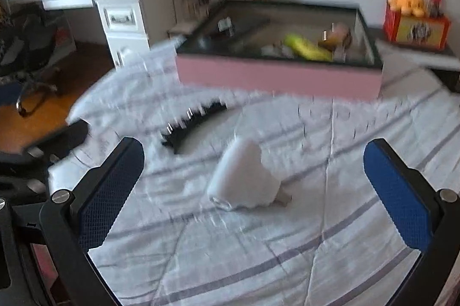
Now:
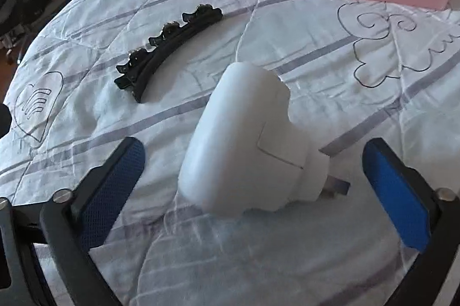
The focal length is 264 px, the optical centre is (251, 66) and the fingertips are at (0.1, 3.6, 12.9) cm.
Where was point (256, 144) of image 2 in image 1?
[245, 177]
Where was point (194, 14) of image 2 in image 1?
[210, 108]
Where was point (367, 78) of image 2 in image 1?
[309, 147]
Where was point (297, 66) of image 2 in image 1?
[269, 140]
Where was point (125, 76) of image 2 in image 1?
[168, 140]
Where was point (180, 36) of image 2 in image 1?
[200, 119]
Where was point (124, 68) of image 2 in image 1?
[167, 136]
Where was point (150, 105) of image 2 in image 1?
[183, 157]
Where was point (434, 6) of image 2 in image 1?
[368, 99]
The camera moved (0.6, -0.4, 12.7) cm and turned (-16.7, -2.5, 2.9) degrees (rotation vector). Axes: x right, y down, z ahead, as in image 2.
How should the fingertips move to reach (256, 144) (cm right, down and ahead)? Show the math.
Match in image 1: (245, 177)
Lens distortion: too large to triangulate
Estimated depth ≈ 8.7 cm
Right of the camera = (x − centre x) × depth / focal length = (256 − 251) × 8.7 / 264 = 0.2 cm
Down from the camera = (y − centre y) × depth / focal length = (144 − 66) × 8.7 / 264 = 2.6 cm
From the fingertips = (right, down, depth) − fingertips = (0.2, 2.6, 8.7) − (0.1, 3.6, 12.9) = (0.1, -1.0, -4.2) cm
If I closed now, would that point be between the fingertips? no
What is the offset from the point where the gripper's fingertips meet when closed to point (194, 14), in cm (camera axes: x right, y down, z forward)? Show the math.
Match in image 1: (210, 108)
Lens distortion: small
Without the rotation = (210, 108) rotated by (16.7, 2.5, -2.9) degrees = (222, 32)
Parallax in x = 222 − 194 = 28 px
Pixels from centre = 222 − 251 = -29 px
Depth = (focal length × move right − pixels from centre × move ahead) / parallax = (264 × 0.6 − (-29) × 12.7) / 28 = (158.4 − (-368.3)) / 28 = 526.7 / 28 = 18.8 cm
Right of the camera ≈ -4.2 cm
Down from the camera ≈ -3.8 cm
From the fingertips = (right, down, depth) − fingertips = (-4.2, -3.8, 18.8) − (0.1, 3.6, 12.9) = (-4.3, -7.4, 5.9) cm
If I closed now, would that point be between the fingertips? no
